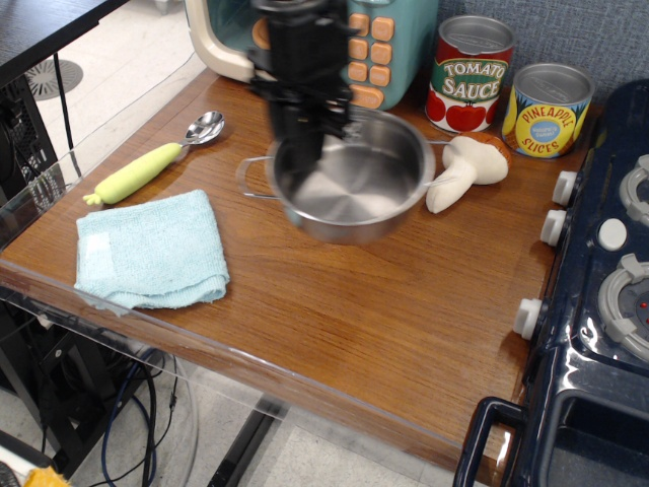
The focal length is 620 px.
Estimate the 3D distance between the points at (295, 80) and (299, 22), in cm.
3.4
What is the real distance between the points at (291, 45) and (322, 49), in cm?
2.4
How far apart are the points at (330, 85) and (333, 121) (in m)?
0.021
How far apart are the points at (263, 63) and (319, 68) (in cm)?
4.3
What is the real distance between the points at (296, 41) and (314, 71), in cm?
2.5
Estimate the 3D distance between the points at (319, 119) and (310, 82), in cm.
2.3
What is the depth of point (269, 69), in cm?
39.2
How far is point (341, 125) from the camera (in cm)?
36.8
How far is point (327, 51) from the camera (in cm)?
37.7
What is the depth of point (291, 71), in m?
0.371
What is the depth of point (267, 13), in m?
0.349
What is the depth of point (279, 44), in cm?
36.8
